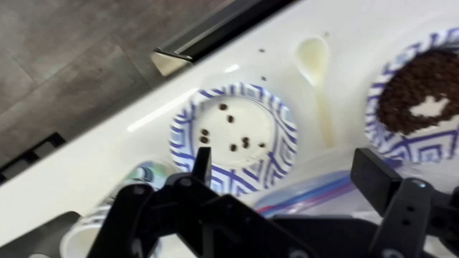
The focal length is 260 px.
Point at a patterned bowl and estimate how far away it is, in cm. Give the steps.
Position in the image: (235, 119)
Edge pixels: (186, 105), (288, 171)
Size in pixels = sqrt((288 - 186)**2 + (171 - 105)**2) = 121 px
Actual size ~ 14.0 cm
Distance = focal length * actual size / size in pixels = 260 * 14.0 / 121 = 30.1 cm
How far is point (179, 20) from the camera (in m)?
1.187
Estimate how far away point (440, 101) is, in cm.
29.8
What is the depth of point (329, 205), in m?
0.358
